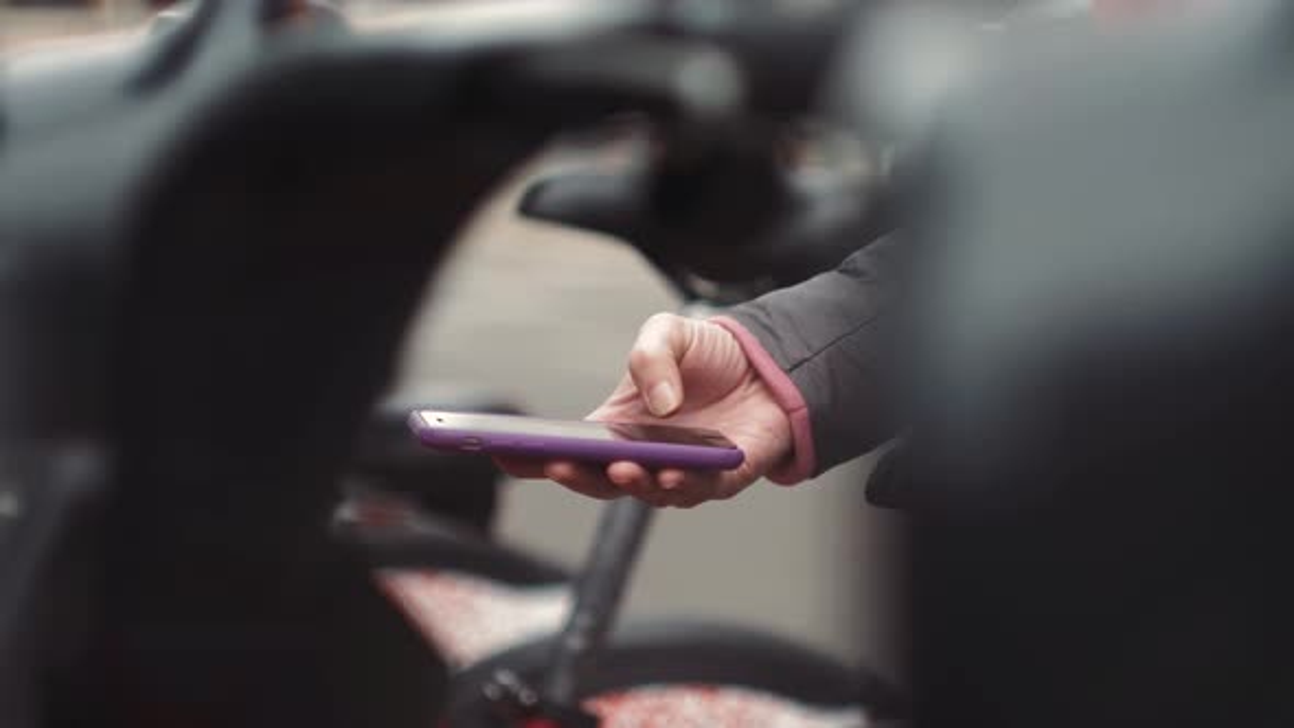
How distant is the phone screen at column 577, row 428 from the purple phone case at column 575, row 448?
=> 0.03 m
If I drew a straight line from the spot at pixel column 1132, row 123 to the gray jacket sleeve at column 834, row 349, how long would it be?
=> 0.18 m
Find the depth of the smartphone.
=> 1.30 m
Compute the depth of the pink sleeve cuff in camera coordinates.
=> 1.35 m
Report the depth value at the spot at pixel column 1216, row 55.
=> 1.29 m
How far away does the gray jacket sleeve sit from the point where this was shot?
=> 1.37 m
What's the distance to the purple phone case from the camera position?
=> 1.30 m
